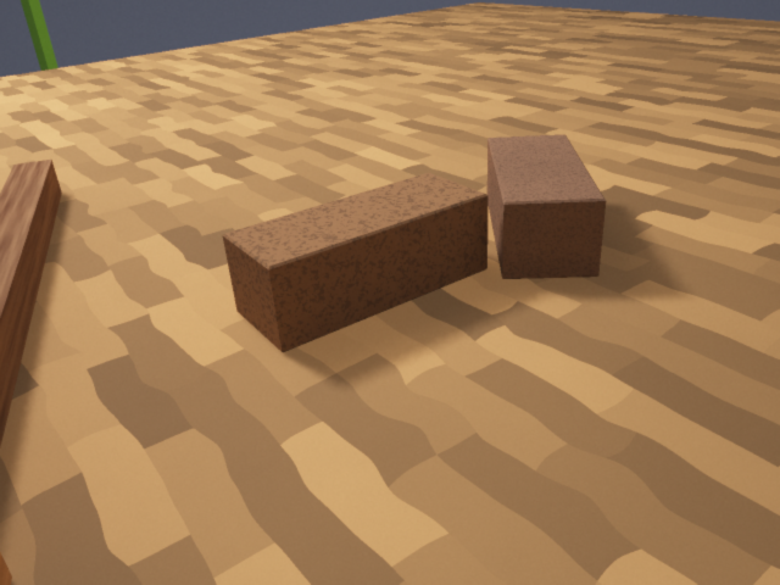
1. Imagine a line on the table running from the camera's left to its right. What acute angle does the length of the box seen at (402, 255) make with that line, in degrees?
36
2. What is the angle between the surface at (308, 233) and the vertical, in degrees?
90
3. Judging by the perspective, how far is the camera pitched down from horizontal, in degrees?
29
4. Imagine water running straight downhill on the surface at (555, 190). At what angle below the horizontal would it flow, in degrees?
0
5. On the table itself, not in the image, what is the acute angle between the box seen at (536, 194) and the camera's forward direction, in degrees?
5
